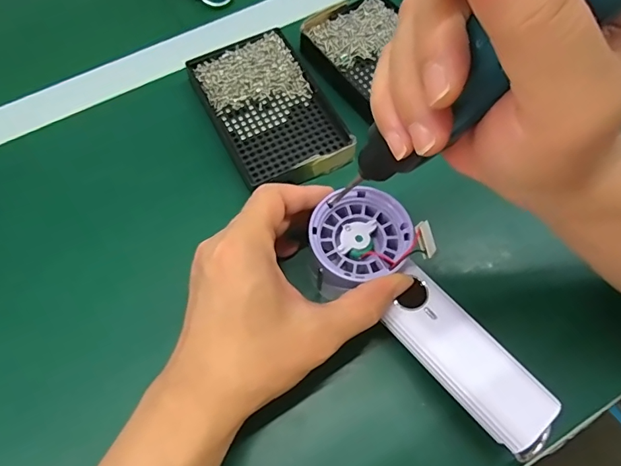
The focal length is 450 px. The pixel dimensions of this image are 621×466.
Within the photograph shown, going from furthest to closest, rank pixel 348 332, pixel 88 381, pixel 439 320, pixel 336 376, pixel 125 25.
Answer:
1. pixel 125 25
2. pixel 88 381
3. pixel 336 376
4. pixel 439 320
5. pixel 348 332

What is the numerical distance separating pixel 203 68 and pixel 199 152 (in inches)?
4.18

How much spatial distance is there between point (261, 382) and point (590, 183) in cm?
16.9

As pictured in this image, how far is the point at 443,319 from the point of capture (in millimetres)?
264

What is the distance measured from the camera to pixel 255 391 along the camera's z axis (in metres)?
0.22

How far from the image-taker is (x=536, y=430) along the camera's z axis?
0.796 feet

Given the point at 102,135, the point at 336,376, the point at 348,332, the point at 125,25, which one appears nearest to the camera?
the point at 348,332

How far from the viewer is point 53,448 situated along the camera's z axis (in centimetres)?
30.1

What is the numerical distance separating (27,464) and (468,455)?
0.947 ft

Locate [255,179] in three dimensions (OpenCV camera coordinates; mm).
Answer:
(-41, -41, 334)

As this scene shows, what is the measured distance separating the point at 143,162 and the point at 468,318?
336 mm

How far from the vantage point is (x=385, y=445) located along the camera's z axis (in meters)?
0.30

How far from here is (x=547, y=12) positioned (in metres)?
0.12

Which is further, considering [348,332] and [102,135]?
[102,135]

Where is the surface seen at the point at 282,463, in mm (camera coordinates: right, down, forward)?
(-17, 141, 272)

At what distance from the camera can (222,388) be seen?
0.21m

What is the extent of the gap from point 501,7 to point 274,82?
272 millimetres

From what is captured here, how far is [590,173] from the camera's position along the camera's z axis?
0.17 meters

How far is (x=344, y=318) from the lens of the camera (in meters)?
0.24

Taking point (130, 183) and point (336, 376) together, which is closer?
point (336, 376)

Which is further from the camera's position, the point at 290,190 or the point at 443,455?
the point at 443,455

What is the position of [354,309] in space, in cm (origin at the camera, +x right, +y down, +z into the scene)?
(2.4, 4.1, 24.1)

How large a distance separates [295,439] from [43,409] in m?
0.19
